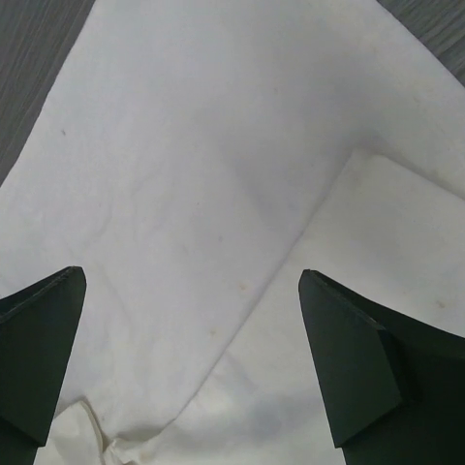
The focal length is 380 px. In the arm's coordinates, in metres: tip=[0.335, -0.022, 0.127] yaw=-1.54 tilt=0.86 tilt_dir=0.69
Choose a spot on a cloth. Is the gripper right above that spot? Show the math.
Cloth: at (200, 125)
Going straight down, the gripper lands at: (295, 227)
Gap right in the image ≈ -0.071 m
Gap up in the image ≈ 0.063 m
Image right, in the arm's axes = (cos(yaw), sin(yaw)) = (cos(-1.54), sin(-1.54)) = (0.031, -1.000)
Image up, in the arm's axes = (-sin(yaw), cos(yaw)) = (1.000, 0.031)
Move = gap right × image right + gap up × image up = -0.071 × (0.031, -1.000) + 0.063 × (1.000, 0.031) = (0.061, 0.073) m
Target = tip + move = (0.335, -0.022) + (0.061, 0.073) = (0.396, 0.051) m
Distance to move = √(0.061² + 0.073²) = 0.095 m
Lined up (within 0.02 m)? 0.095 ≥ 0.02, so no
